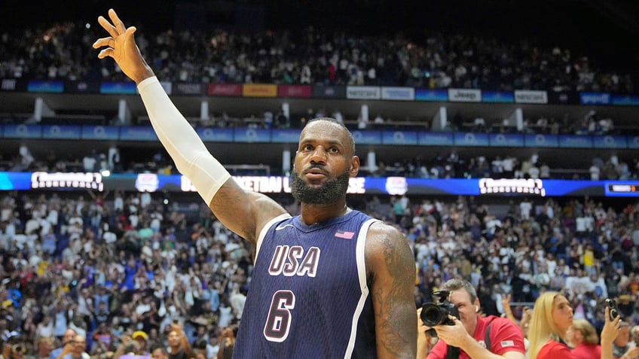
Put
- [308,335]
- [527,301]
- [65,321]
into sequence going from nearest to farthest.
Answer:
[308,335], [65,321], [527,301]

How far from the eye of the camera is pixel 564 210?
2581 centimetres

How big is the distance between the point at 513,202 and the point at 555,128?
473 centimetres

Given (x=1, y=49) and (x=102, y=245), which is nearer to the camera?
(x=102, y=245)

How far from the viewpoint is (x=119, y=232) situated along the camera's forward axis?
67.3ft

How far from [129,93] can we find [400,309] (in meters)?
28.0

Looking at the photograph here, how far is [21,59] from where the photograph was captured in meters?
29.3

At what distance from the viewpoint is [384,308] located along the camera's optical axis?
2.12 meters

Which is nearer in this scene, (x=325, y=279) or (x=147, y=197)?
(x=325, y=279)

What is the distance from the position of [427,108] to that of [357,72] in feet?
13.1

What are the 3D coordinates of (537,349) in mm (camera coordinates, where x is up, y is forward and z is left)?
(-1167, 4223, -1494)

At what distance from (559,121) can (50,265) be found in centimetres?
2571

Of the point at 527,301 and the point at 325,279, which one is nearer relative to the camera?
the point at 325,279

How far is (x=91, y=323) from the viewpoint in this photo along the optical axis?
1491 cm

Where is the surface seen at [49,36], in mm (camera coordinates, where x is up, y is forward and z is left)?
(7091, 30531, 13380)

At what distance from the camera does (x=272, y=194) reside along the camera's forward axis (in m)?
26.1

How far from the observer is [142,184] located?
24.7 m

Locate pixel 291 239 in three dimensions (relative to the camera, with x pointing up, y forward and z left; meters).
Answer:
(-0.23, 2.35, 0.10)

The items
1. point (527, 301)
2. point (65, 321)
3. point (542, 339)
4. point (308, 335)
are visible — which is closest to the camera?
point (308, 335)

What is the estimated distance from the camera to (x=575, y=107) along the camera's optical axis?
100 feet

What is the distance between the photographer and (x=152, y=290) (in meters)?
15.8

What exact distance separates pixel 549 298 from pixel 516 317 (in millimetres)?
10452

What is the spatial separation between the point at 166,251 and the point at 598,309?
12.2m
